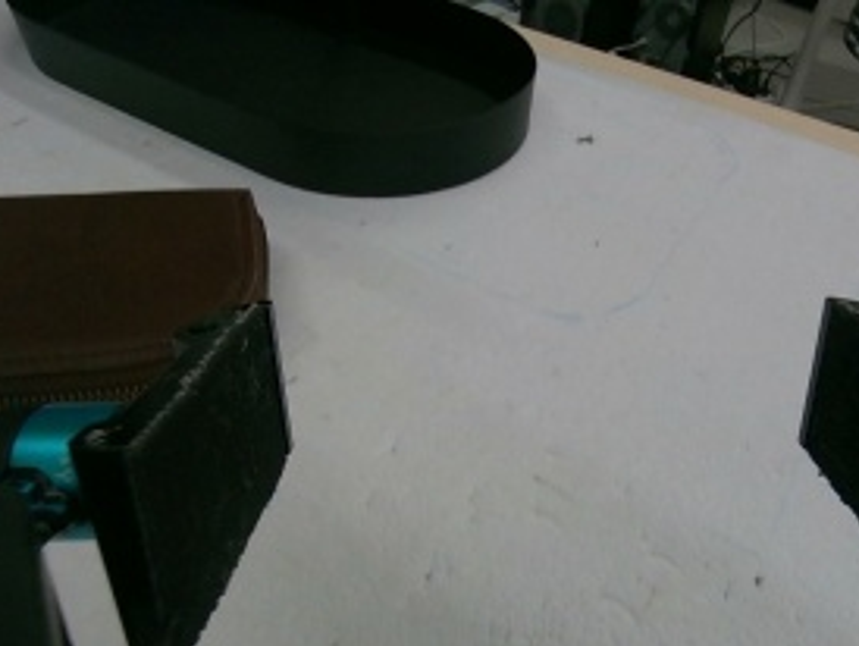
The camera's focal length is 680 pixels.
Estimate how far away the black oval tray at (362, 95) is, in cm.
33.0
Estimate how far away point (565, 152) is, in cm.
32.7
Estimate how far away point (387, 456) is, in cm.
19.8
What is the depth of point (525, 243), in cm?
27.4
